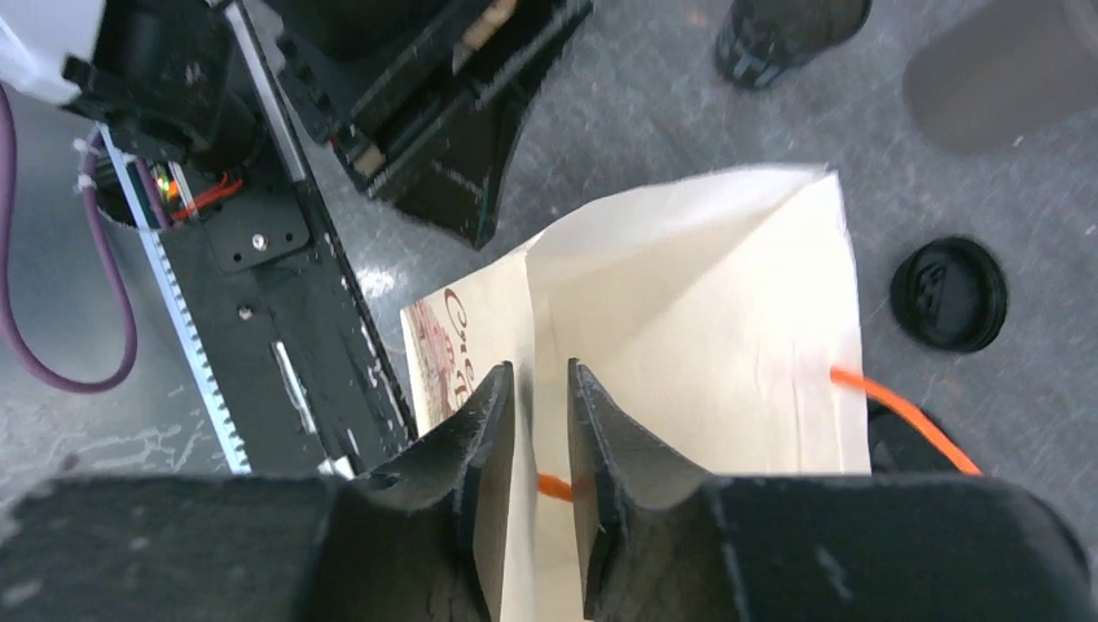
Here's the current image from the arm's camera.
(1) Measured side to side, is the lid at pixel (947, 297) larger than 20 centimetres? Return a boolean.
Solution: false
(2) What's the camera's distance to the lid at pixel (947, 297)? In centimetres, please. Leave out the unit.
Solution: 44.6
